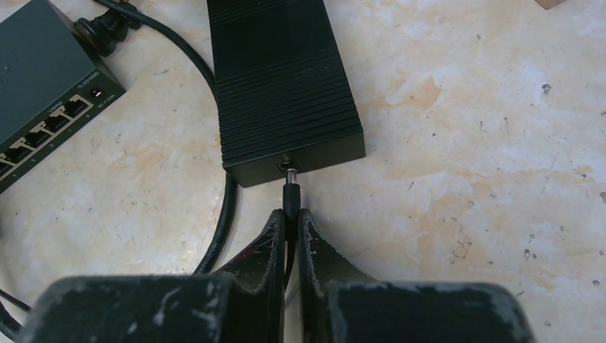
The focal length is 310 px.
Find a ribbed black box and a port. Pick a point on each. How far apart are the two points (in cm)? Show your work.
Ribbed black box: at (289, 119), depth ≈ 14.4 cm
Port: at (36, 138), depth ≈ 18.8 cm
Difference in the image plane ≈ 15.8 cm
Depth difference = 18.8 − 14.4 = 4.4 cm
Straight-line distance = √(difference in the image plane² + depth difference²) = √(15.8² + 4.4²) = 16.4 cm
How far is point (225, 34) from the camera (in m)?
0.172
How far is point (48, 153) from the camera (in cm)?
20.0
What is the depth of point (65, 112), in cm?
18.9
